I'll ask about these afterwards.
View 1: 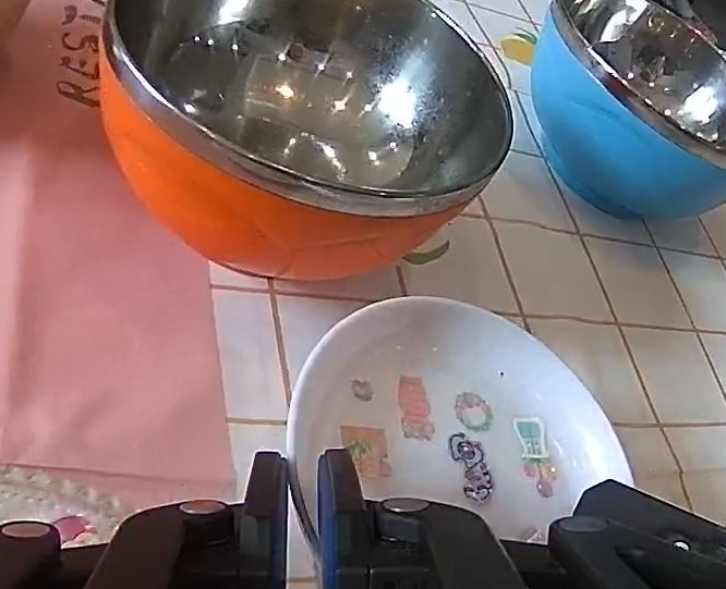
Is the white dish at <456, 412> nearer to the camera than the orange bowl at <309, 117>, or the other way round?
white dish
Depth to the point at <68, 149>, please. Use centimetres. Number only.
25.5
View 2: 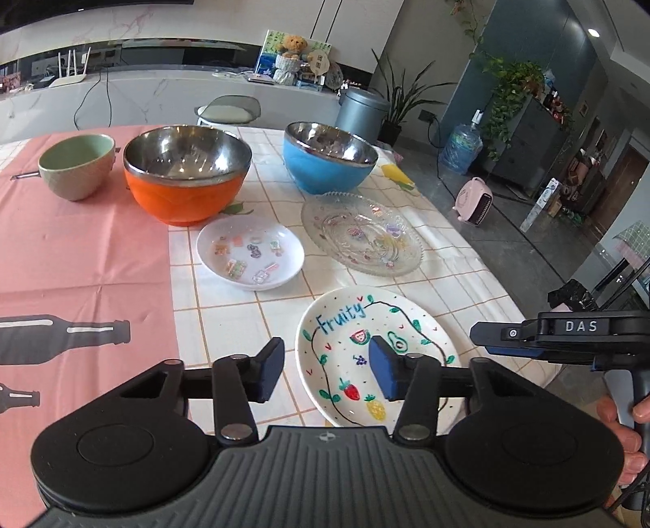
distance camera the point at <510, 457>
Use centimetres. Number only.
4.4
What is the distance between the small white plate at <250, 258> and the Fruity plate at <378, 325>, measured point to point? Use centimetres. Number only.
12.5
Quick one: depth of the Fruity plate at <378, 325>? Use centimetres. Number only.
24.9
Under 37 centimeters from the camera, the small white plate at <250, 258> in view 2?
Yes
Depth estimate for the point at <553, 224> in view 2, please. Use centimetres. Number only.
246.0
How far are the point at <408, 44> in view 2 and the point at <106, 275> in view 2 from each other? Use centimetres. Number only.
209.4
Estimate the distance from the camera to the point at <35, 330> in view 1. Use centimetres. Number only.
21.0
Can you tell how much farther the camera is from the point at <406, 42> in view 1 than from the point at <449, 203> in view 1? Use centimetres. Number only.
5.6
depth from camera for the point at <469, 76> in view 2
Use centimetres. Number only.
176.8
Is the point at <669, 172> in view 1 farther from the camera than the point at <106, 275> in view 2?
Yes
